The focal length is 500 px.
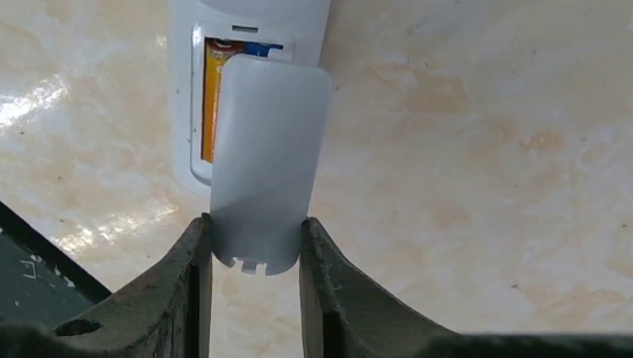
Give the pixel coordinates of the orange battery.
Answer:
[210,101]

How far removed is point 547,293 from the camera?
266 millimetres

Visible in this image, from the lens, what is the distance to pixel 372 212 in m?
0.215

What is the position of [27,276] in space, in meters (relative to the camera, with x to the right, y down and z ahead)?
(-0.140, 0.047, 0.232)

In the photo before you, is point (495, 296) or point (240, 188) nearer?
point (240, 188)

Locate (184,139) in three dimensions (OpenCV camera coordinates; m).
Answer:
(-0.046, -0.014, 0.171)

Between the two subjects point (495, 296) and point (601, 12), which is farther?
point (495, 296)

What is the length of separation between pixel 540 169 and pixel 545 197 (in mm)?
18

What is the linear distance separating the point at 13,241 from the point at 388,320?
201 millimetres

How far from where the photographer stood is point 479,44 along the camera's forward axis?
16.1 cm

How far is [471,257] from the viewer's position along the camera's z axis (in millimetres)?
242

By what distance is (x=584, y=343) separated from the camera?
3.6cm

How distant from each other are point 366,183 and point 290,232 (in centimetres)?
7.1

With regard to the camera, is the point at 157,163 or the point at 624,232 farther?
the point at 624,232

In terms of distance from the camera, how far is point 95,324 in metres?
0.071

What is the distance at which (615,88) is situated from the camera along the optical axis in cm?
17.6

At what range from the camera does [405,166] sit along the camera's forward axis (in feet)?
0.647

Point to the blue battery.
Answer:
(266, 50)

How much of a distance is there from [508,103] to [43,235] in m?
0.199
